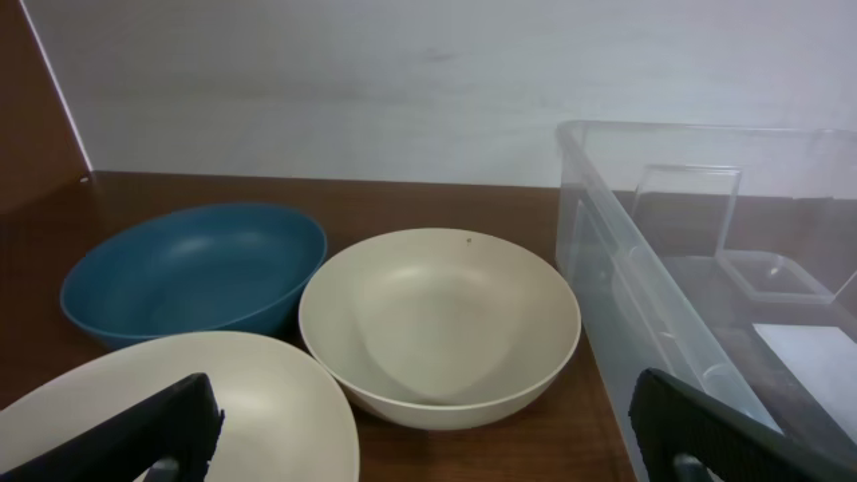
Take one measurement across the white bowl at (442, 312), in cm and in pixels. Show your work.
Real span: about 18.4 cm
Edge pixels: (301, 329), (580, 329)
Apparent span = 580 - 301 = 279 px
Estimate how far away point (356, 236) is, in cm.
49.3
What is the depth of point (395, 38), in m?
0.536
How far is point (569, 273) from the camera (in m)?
0.356
